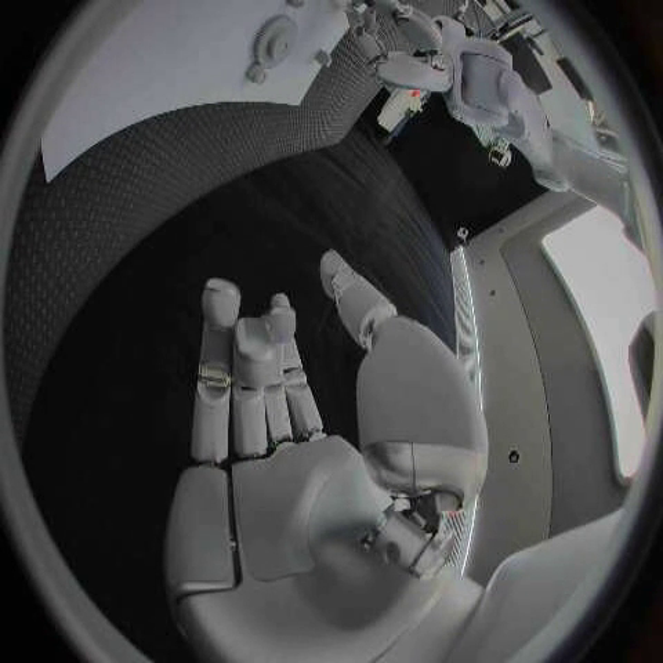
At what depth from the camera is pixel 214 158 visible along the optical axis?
20.2cm

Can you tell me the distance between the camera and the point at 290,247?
2.499 feet

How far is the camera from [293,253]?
2.501 ft

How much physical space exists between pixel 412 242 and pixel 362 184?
63.2cm

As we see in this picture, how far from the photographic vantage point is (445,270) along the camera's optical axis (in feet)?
6.672

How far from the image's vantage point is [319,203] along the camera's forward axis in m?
0.915

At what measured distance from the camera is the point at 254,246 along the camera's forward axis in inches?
26.12

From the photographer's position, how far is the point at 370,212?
1197mm

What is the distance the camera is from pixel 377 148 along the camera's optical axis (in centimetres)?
161.7

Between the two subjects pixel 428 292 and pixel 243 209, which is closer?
pixel 243 209

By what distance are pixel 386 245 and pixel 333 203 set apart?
0.460 meters

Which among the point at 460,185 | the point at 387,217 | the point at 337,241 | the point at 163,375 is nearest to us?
the point at 163,375

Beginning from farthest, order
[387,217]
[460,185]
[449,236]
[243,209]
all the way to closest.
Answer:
[449,236]
[460,185]
[387,217]
[243,209]

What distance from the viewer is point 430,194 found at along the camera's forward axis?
204.1cm

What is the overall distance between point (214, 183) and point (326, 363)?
0.627m

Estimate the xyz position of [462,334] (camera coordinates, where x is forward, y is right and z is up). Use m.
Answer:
(1.749, 1.503, -0.035)

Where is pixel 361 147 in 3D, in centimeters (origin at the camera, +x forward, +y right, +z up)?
(138.7, 32.1, 135.7)

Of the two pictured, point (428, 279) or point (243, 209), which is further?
point (428, 279)

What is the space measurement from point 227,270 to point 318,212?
54.5 cm

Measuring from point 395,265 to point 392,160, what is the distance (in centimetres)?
137.9

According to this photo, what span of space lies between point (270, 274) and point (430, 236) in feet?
6.662

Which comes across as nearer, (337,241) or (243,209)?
(243,209)

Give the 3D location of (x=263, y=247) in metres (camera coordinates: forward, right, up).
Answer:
(0.683, -0.249, 0.262)
